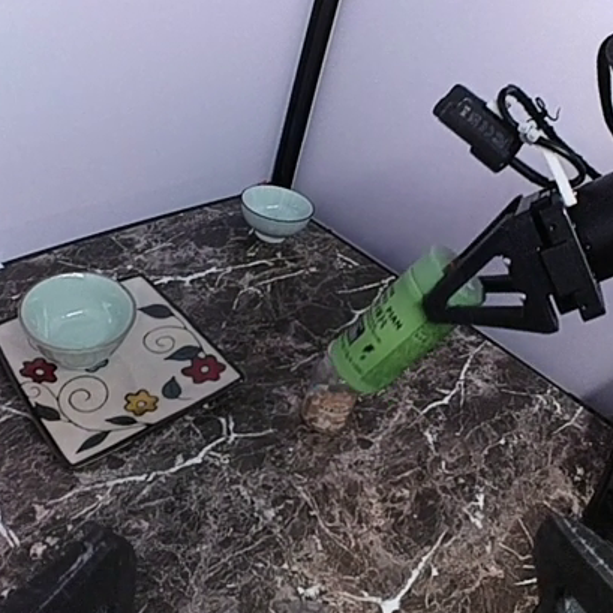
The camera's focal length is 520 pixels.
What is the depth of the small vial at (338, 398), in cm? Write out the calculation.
Actual size: about 4.8 cm
Endpoints: (309, 387), (355, 405)
Size in the image = sqrt((355 - 309)^2 + (405 - 387)^2) = 49 px
Distance = focal length * actual size / size in the image = 520 * 4.8 / 49 = 50.9 cm
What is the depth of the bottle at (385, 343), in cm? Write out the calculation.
Actual size: about 4.5 cm
Endpoints: (361, 316), (406, 367)
Size in the image = sqrt((406 - 361)^2 + (367 - 316)^2) = 68 px
Distance = focal length * actual size / size in the image = 520 * 4.5 / 68 = 34.4 cm
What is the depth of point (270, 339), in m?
0.61
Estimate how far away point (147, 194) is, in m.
0.75
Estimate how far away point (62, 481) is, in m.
0.39
